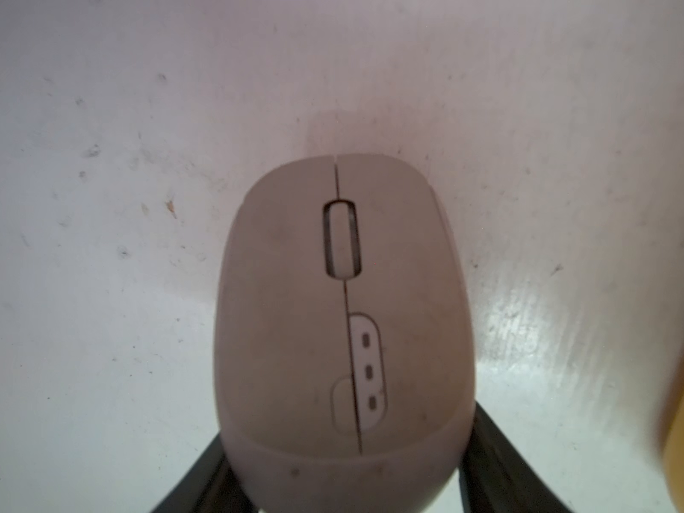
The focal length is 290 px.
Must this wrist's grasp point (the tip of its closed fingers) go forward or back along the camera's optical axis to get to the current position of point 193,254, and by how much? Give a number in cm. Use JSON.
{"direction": "forward", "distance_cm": 2.6}

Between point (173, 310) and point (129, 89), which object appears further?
point (173, 310)

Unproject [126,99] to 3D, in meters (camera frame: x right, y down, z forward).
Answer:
(-0.075, -0.052, 0.106)

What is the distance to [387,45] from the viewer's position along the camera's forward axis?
8.0cm

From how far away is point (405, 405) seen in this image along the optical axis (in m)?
0.062

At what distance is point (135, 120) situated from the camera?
108 mm

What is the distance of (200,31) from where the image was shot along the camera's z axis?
9.2cm

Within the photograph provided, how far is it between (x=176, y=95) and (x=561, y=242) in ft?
0.440

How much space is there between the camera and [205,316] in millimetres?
132

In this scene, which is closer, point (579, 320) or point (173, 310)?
point (579, 320)

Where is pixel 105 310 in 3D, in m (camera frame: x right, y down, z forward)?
(-0.112, 0.024, 0.145)

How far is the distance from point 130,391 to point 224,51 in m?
0.164

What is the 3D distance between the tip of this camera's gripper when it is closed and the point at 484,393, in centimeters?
5.3

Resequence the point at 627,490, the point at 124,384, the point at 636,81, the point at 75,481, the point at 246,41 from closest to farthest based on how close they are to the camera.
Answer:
the point at 636,81, the point at 246,41, the point at 627,490, the point at 124,384, the point at 75,481

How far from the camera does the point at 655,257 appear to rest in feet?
0.261

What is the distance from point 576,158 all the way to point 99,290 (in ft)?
0.637

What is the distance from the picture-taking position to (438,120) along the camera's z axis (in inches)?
3.26

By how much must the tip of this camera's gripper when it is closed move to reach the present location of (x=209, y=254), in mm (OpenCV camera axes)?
(-60, -50, 25)

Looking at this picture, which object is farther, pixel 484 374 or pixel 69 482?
pixel 69 482

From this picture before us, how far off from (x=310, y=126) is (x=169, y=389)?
14.3cm

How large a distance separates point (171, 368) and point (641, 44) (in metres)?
0.206

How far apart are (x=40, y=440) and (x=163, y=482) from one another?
89 millimetres

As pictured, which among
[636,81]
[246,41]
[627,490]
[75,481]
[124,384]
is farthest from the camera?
[75,481]

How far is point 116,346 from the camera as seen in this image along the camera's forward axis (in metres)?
0.153

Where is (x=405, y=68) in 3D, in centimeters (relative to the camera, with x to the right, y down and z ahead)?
(1.9, -5.1, 8.1)

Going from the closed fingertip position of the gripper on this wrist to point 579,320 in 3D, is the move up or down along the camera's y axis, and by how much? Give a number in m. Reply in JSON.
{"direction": "up", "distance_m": 0.029}

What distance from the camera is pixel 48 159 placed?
0.123 meters
